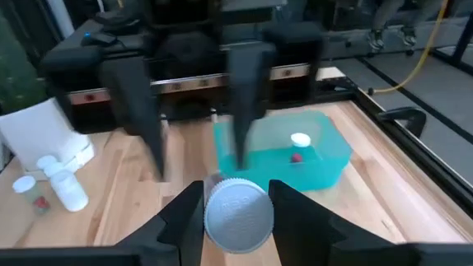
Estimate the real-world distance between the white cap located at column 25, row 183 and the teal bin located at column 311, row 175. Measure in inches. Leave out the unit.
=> 15.7
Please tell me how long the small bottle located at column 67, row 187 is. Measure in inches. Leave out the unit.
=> 3.1
